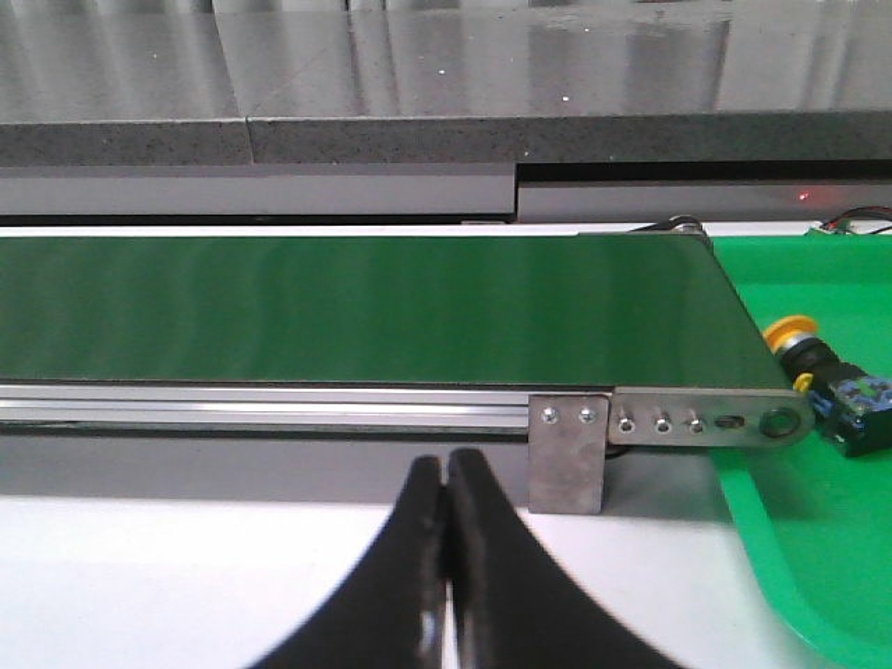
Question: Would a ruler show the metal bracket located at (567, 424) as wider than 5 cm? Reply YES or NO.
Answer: NO

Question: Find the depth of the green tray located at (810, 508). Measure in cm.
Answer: roughly 31.6 cm

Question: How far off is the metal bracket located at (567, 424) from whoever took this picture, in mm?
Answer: roughly 294 mm

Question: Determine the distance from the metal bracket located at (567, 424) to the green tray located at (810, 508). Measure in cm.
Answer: roughly 12.3 cm

